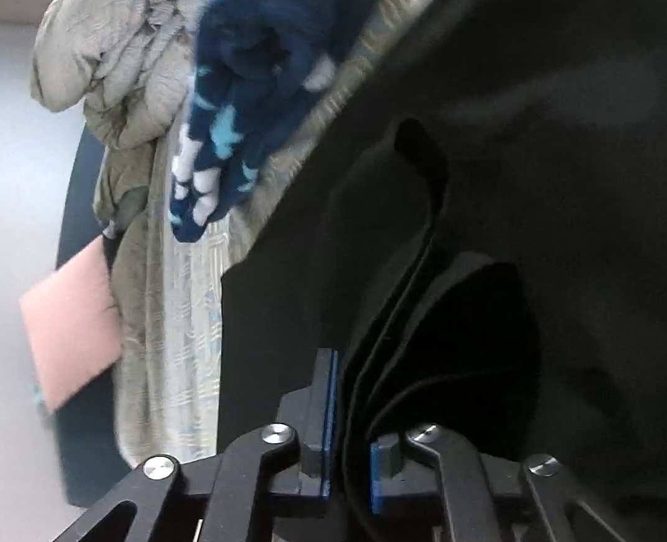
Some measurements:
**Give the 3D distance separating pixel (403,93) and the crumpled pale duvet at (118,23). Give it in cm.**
66.3 cm

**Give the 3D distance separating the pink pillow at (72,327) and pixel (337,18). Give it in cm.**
107.9 cm

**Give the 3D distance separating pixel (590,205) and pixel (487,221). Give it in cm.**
3.5 cm

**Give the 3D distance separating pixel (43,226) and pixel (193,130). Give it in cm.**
135.7 cm

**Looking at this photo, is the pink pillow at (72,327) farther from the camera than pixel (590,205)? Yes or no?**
Yes

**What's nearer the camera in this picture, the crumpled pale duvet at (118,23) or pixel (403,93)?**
Pixel (403,93)

